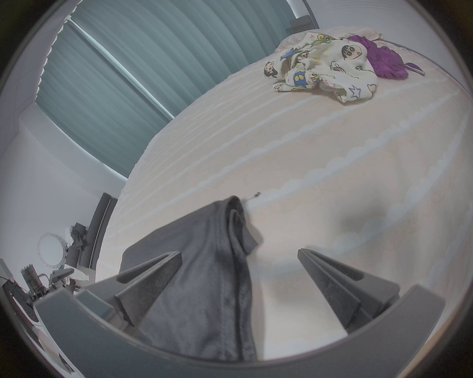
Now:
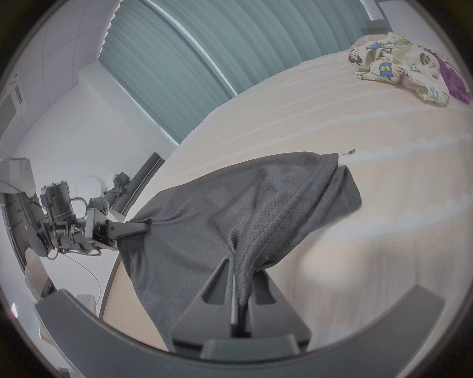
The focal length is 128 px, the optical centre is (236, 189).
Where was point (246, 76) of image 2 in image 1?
[179, 97]
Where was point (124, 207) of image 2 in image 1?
[90, 260]
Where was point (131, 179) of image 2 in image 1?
[87, 227]
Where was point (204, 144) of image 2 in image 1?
[146, 186]
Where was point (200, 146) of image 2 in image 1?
[143, 188]
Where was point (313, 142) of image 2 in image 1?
[227, 186]
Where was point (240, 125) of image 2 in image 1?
[173, 163]
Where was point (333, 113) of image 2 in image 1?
[246, 146]
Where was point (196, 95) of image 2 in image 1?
[133, 124]
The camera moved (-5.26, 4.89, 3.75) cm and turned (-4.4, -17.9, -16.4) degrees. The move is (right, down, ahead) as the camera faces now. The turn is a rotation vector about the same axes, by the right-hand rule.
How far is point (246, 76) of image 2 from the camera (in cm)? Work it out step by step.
Match in image 1: (179, 97)
Lens distortion: too large to triangulate
Depth ≈ 113.7 cm
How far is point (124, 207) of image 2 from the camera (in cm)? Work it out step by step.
Match in image 1: (90, 260)
Lens distortion: too large to triangulate
Depth ≈ 158.8 cm
